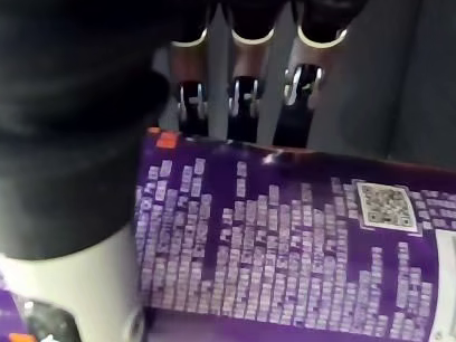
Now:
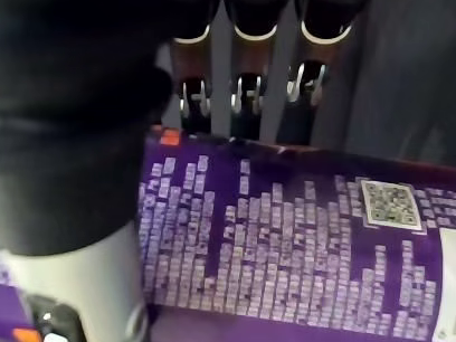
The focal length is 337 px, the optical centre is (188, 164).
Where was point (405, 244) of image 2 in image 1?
moved
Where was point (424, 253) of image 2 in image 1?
moved
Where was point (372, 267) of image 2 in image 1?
moved
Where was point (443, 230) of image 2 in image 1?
moved
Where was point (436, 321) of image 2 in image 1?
moved
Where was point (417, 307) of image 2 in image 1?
moved
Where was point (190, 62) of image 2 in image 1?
on the gripper
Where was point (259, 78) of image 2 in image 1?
on the gripper
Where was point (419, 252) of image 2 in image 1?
moved
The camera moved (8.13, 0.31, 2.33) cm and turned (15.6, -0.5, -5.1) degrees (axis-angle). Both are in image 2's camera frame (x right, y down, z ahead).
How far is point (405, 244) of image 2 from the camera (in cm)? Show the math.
Same point in image 1: it moved, so can't triangulate
Estimated depth ≈ 9.2 cm
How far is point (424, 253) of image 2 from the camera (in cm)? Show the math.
Same point in image 1: it moved, so can't triangulate
Estimated depth ≈ 9.2 cm
